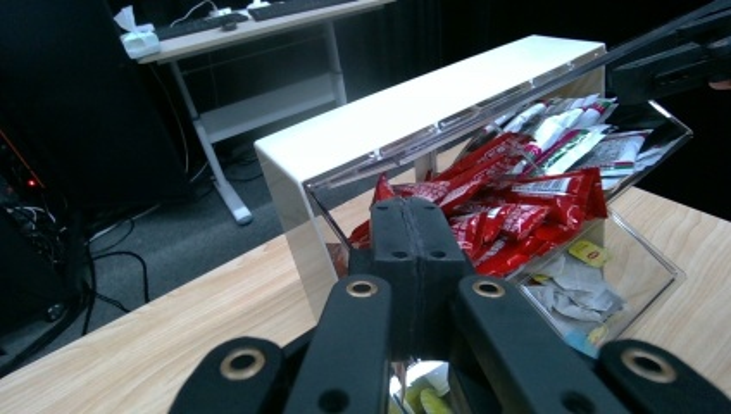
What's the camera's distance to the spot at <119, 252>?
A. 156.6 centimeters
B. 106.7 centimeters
A. 156.6 centimeters
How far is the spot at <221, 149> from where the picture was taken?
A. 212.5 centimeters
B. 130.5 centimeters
A. 212.5 centimeters
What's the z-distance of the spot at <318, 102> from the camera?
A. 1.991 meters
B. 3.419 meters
A. 1.991 meters
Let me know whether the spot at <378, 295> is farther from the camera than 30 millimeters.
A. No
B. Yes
B. Yes
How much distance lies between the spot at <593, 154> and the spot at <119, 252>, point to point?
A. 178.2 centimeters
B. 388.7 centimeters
A. 178.2 centimeters
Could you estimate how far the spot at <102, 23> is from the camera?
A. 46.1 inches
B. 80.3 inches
A. 46.1 inches
